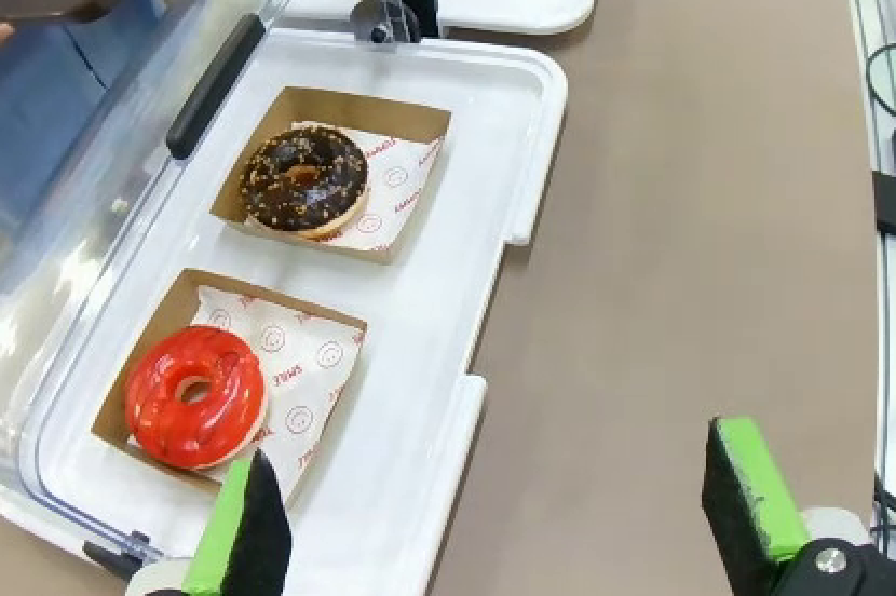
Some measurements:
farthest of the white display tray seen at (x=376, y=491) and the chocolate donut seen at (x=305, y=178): chocolate donut
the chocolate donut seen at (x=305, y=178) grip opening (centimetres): 8.9
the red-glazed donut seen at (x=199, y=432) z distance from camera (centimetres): 44.0
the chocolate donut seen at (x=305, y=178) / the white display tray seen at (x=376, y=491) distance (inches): 8.9
